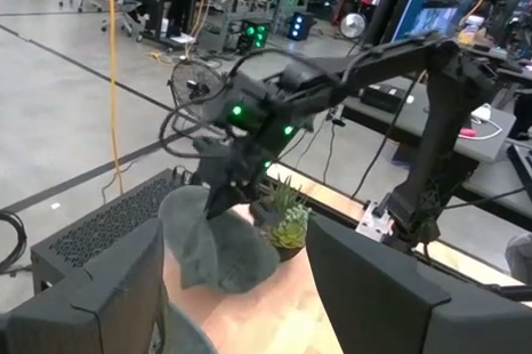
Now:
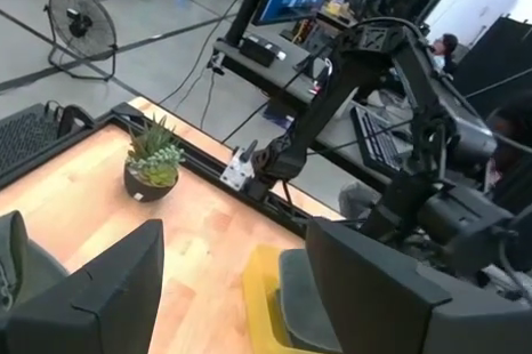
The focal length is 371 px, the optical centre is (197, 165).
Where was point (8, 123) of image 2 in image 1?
[143, 189]
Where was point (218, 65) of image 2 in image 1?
[338, 117]
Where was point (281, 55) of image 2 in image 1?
[408, 99]
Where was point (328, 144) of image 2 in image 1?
[484, 193]
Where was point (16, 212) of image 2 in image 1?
hidden
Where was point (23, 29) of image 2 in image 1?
[150, 103]
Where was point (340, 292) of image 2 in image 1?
on the gripper
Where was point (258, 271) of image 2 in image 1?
hidden
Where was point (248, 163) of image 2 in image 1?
[383, 219]
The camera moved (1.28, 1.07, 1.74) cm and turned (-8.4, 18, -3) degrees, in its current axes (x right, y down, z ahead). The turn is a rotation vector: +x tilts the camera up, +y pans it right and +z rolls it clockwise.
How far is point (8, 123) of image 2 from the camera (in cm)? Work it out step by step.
In image 1: (143, 189)
Lens distortion: small
With the camera's turn undone = (143, 189) rotated by (8.4, -18, 3) degrees = (14, 127)
Disparity in x = 14 - 8 = 6 px, too small to triangulate
Depth ~ 113.0 cm
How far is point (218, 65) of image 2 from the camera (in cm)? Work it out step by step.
In image 1: (338, 117)
Lens distortion: small
With the camera's turn undone = (338, 117) rotated by (8.4, -18, 3) degrees = (221, 69)
Disparity in y = 69 - 65 = 4 px, too small to triangulate
Depth ~ 127.9 cm
